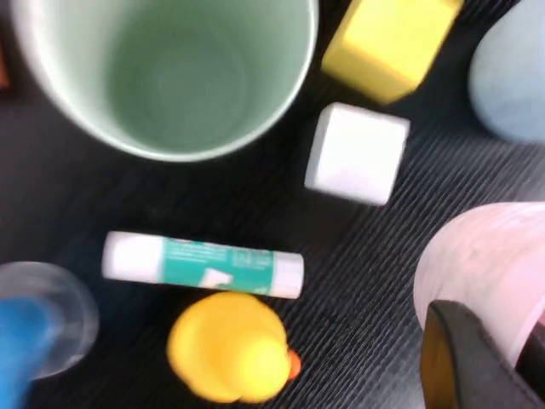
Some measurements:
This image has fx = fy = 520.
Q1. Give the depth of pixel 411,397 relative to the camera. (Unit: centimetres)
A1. 26.8 cm or so.

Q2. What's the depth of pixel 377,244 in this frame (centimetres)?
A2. Estimated at 26.8 cm.

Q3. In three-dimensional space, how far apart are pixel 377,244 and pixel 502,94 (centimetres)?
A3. Around 9.5 cm.

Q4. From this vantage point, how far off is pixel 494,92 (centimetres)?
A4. I'd say 25.7 cm.

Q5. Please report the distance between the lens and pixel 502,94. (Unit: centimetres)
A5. Around 25.2 cm.

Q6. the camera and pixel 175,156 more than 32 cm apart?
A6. No.

